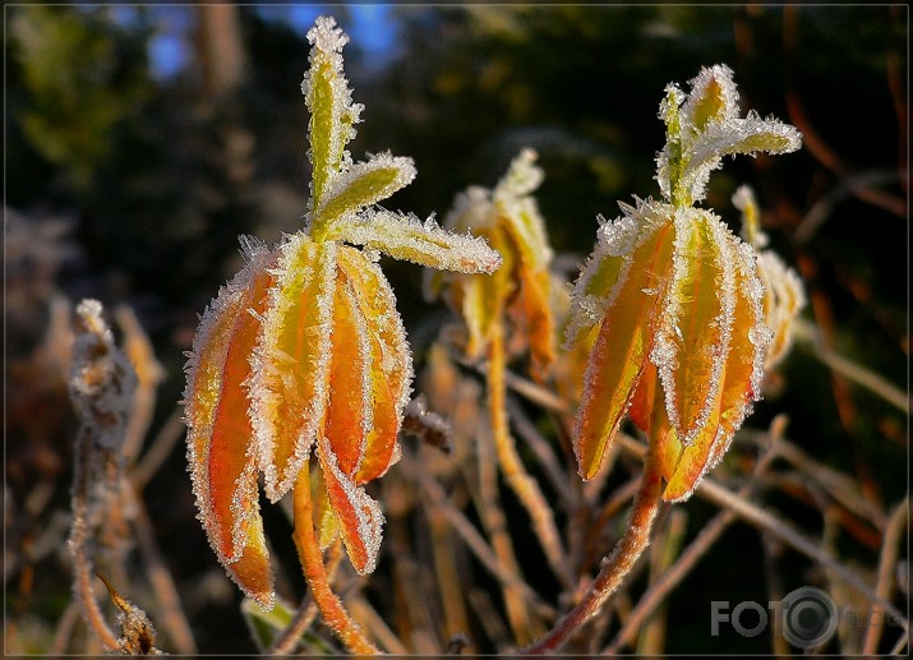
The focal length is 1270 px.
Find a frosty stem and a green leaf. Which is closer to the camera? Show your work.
Frosty stem: at (516, 465), depth ≈ 24.1 cm
Green leaf: at (362, 189), depth ≈ 16.6 cm
Compare the depths: 16.6 < 24.1
Closer to the camera: green leaf
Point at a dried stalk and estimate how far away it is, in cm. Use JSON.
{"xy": [95, 448], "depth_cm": 22.8}
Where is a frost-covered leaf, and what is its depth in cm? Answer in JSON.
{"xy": [230, 428], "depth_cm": 16.6}
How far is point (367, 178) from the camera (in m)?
0.165
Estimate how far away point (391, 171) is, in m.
0.165
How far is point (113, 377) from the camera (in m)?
0.223
